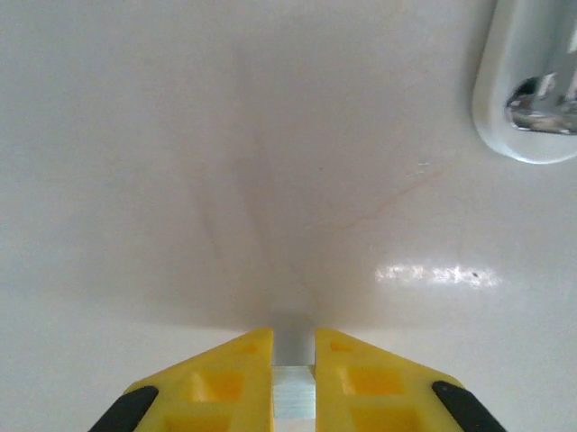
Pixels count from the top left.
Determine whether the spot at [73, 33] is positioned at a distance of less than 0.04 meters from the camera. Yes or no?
No.
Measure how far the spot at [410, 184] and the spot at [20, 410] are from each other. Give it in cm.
About 14.1 centimeters.
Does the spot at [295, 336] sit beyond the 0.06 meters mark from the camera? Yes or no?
Yes.
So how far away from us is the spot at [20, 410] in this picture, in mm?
About 116 millimeters.
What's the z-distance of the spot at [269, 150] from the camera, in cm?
About 8.2 centimeters.
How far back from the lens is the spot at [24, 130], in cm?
About 8.1 centimeters.
